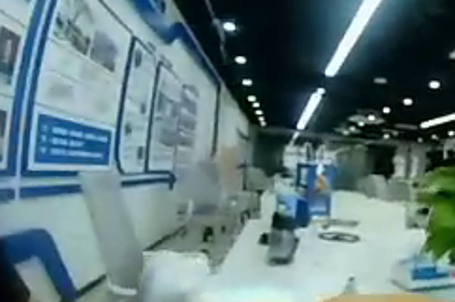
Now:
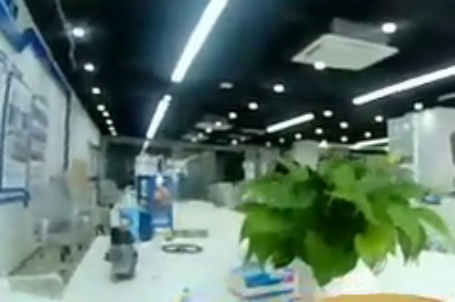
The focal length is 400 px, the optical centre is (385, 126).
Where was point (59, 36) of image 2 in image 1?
[208, 30]
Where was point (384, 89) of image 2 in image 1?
out of view
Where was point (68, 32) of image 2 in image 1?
[218, 27]
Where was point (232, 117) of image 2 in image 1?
[385, 111]
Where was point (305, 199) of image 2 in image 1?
out of view
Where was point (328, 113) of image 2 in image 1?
out of view
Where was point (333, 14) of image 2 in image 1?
out of view
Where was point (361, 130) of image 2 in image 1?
out of view
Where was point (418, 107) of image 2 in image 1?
out of view
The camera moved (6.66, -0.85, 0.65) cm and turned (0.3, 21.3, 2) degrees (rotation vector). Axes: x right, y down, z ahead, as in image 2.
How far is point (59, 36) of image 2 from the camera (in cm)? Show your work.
Match in image 1: (208, 30)
Lens distortion: too large to triangulate
Depth by eye ≈ 353.2 cm
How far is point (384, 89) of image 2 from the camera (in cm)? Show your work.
Match in image 1: out of view, so can't triangulate
Depth by eye ≈ 516.7 cm
